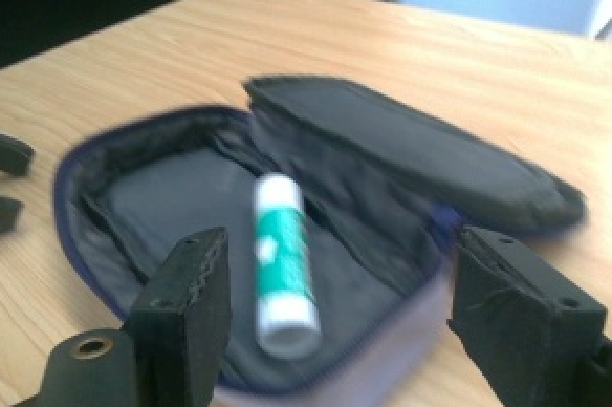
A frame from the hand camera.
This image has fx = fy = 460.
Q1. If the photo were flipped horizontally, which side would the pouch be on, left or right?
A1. right

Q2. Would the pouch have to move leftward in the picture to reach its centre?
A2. no

